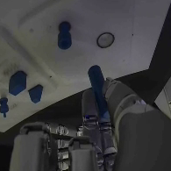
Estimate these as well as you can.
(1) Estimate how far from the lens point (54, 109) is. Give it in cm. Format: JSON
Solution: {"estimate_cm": 28.6}
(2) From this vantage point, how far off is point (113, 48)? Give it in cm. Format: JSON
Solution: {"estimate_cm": 16.2}
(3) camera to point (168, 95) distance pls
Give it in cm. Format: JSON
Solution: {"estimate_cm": 123.8}
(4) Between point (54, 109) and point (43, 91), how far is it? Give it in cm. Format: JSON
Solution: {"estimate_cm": 8.4}
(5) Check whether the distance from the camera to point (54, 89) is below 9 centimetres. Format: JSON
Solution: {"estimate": false}
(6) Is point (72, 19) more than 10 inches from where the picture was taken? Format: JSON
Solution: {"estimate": false}
